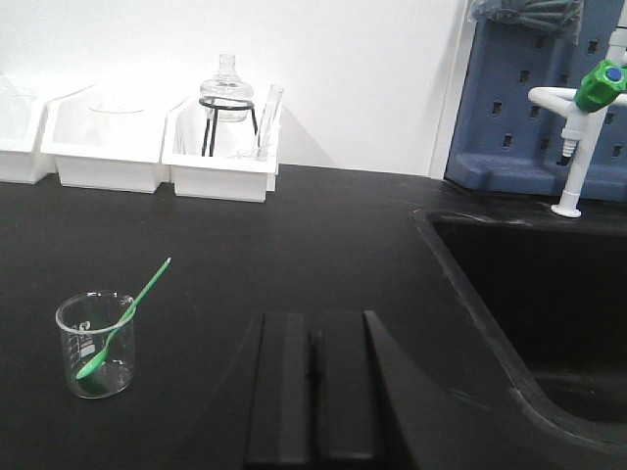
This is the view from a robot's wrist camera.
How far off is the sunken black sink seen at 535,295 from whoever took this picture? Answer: 78 cm.
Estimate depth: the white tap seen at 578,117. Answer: 58 cm.
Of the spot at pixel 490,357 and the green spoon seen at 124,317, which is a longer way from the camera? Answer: The spot at pixel 490,357.
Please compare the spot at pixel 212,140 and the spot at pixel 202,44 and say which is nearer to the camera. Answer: The spot at pixel 212,140.
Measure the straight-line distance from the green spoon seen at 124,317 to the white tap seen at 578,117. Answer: 54 cm.
